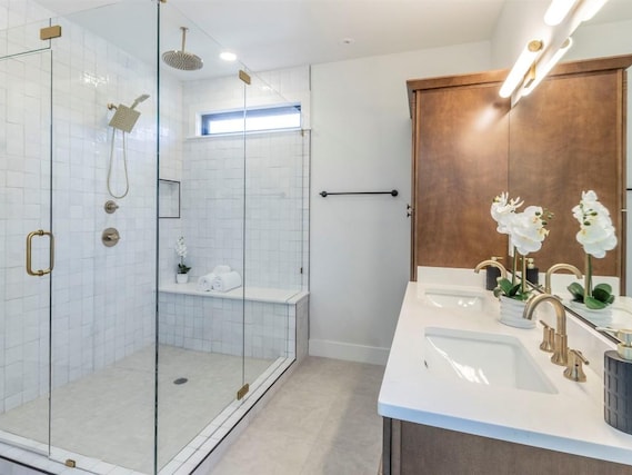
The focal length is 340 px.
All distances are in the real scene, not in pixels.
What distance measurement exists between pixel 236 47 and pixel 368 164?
1.46m

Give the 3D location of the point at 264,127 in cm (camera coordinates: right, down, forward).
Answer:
(-48, -102, 312)

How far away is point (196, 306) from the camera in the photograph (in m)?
2.66

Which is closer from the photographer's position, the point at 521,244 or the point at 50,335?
the point at 521,244

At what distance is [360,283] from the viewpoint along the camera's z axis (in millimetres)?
3033

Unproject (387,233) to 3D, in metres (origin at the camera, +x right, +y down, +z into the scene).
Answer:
(0.61, -0.04, 2.96)

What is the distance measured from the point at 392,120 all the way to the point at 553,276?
1932mm

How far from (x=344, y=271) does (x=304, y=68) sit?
1900 mm

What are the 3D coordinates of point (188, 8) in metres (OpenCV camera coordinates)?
(-0.85, -1.52, 2.21)

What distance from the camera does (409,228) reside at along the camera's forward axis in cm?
290

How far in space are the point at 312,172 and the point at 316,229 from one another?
20.7 inches

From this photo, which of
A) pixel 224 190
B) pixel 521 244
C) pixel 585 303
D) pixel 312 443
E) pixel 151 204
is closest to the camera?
pixel 585 303

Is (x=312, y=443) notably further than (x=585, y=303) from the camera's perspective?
Yes

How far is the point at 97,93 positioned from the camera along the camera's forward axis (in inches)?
92.3

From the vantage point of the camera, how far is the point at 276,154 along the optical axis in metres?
3.09

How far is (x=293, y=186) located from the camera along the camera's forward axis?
314 centimetres

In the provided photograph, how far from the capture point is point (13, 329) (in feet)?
6.47

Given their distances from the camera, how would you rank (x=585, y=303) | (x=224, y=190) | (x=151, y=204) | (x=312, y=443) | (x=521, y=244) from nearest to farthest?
(x=585, y=303) < (x=521, y=244) < (x=312, y=443) < (x=151, y=204) < (x=224, y=190)

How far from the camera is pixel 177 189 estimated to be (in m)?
2.87

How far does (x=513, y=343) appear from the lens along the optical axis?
1.21 metres

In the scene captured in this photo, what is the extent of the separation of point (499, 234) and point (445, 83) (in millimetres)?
971

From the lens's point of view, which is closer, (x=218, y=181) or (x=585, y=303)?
(x=585, y=303)

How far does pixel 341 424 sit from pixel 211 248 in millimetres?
1803
